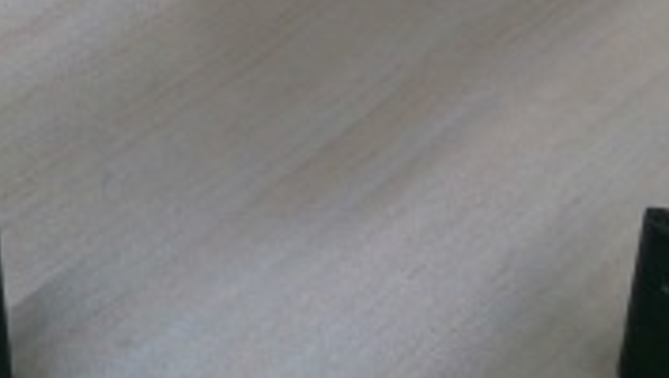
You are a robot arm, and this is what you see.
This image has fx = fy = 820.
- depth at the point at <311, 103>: 0.135 m
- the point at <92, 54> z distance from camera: 0.135 m
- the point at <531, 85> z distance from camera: 0.141 m
